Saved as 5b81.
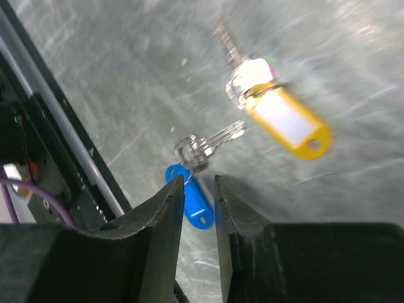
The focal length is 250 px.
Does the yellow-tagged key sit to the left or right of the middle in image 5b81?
Right.
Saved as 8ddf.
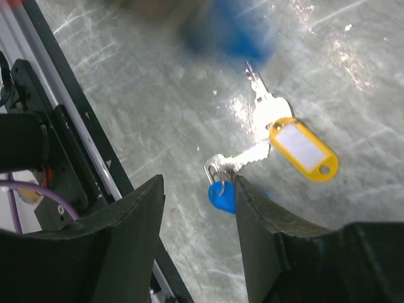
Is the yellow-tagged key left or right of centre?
Right.
